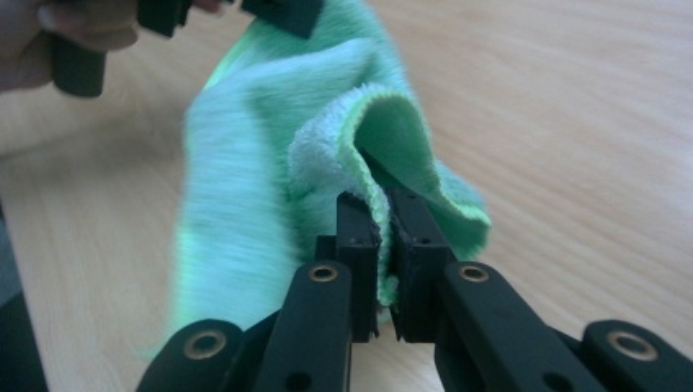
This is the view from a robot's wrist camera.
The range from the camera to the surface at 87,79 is 20.4cm.
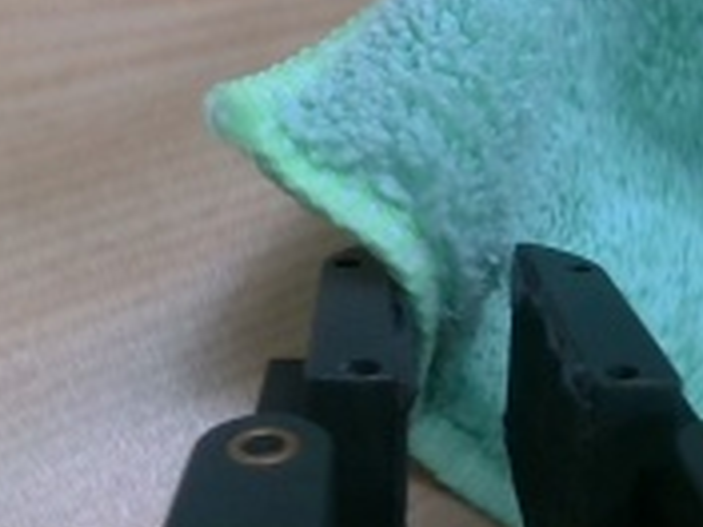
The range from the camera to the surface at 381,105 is 10.6cm.
